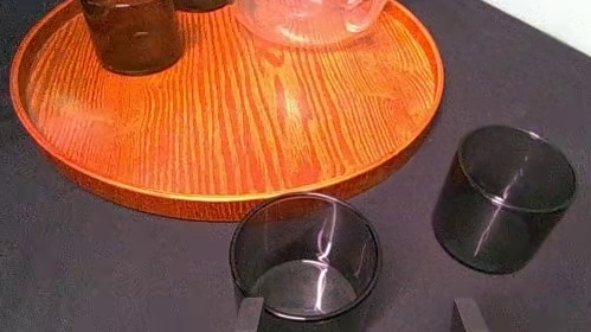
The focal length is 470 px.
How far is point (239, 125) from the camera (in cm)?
33.3
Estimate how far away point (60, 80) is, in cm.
35.1
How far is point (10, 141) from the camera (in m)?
0.307
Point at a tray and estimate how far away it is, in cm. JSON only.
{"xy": [220, 131], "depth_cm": 32.7}
